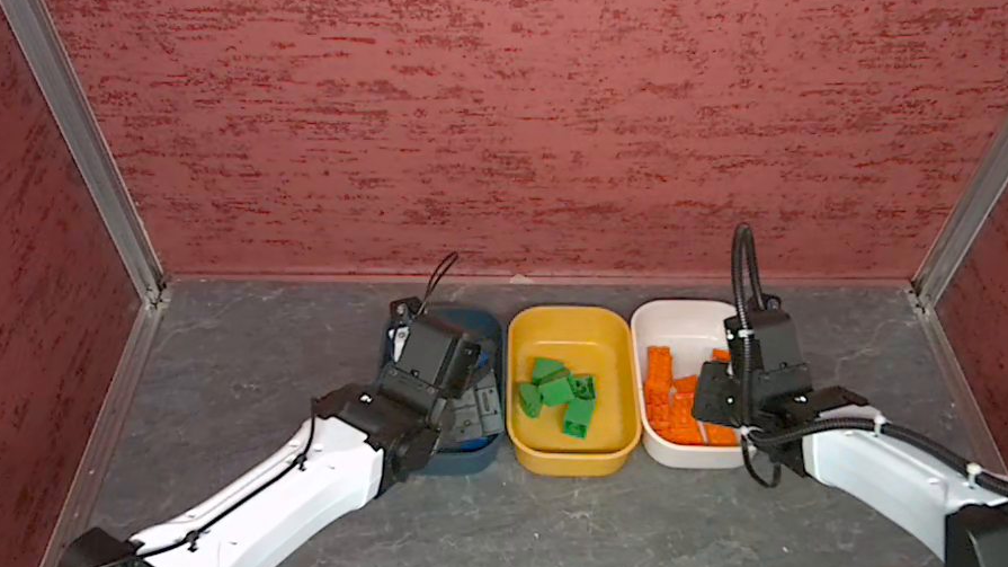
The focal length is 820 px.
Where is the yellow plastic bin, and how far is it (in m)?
(595, 343), 1.137 m
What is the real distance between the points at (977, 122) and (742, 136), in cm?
29.6
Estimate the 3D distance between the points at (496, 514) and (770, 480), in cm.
34.2
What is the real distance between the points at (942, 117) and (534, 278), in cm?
59.2
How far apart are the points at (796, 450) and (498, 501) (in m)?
0.418
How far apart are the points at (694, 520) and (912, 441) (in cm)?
42.8
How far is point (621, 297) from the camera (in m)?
1.224
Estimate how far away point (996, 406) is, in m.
1.120
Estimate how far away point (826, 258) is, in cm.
124.0
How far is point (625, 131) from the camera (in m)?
1.056
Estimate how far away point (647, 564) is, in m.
0.956
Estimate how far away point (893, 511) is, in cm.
59.8
